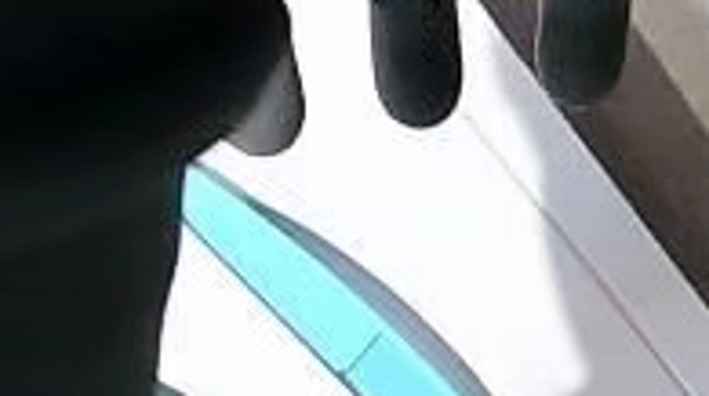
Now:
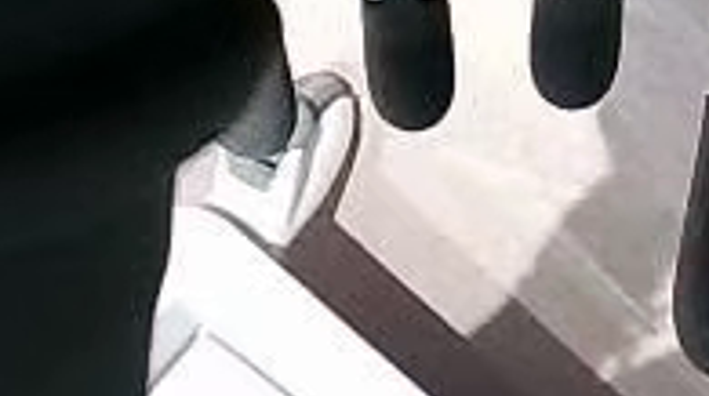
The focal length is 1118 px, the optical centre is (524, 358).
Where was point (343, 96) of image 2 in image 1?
out of view
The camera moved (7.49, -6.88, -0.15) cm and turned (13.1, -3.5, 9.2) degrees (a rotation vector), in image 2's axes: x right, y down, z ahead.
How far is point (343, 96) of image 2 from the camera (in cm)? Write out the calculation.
Same point in image 1: out of view, so can't triangulate
Depth by eye ≈ 76.6 cm
